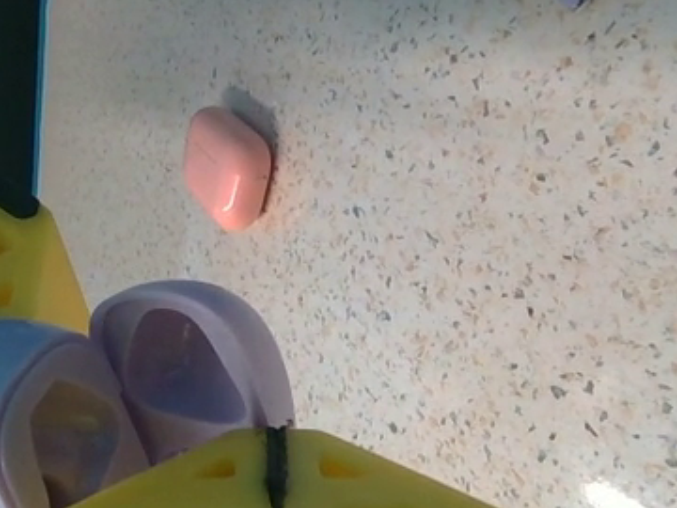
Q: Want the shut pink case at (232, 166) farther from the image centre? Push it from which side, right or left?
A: Right
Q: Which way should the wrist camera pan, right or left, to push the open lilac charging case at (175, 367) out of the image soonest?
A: Right
